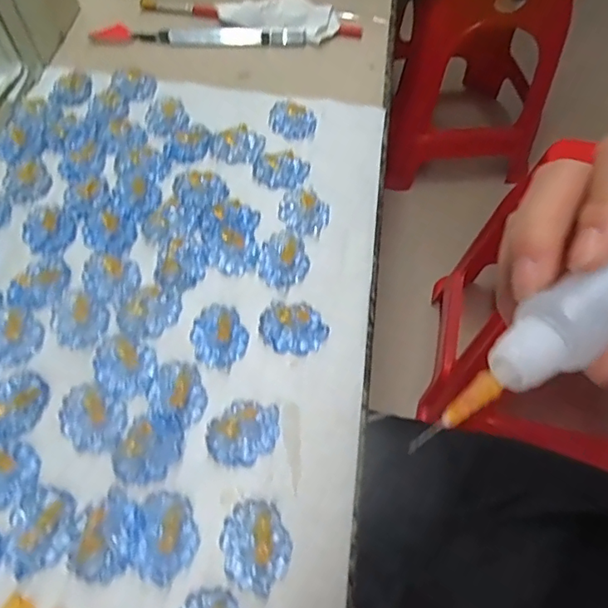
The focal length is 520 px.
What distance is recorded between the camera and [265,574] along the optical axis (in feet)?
0.758

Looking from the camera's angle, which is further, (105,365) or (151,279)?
(151,279)

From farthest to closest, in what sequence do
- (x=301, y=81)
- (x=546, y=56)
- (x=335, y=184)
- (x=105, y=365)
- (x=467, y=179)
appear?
1. (x=467, y=179)
2. (x=546, y=56)
3. (x=301, y=81)
4. (x=335, y=184)
5. (x=105, y=365)

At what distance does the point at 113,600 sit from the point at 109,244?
195 millimetres

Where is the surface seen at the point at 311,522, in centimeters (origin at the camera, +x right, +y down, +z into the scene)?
(0.3, 10.3, 24.4)

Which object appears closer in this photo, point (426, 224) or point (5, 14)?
point (5, 14)

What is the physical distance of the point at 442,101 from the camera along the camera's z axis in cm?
148.9

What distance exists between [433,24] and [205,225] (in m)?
0.944

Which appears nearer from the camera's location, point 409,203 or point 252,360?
point 252,360

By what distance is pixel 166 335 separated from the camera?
0.970 ft

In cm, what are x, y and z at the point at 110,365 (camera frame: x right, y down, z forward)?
(-10.5, 3.3, 28.1)

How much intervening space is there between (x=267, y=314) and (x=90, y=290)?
0.348ft

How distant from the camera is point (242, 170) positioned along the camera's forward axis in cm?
36.2

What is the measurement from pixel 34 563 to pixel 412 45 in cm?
114.7

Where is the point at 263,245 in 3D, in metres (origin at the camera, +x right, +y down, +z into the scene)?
(-0.025, -0.036, 0.322)

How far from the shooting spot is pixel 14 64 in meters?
0.380

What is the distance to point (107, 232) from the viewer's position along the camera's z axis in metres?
0.325

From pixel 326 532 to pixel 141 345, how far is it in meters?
0.139

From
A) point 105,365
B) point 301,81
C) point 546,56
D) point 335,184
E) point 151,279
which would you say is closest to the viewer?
point 105,365

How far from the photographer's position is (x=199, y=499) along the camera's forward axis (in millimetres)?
250

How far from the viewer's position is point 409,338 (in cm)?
132.6

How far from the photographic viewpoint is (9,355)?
283 millimetres

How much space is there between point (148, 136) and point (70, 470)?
23.6cm
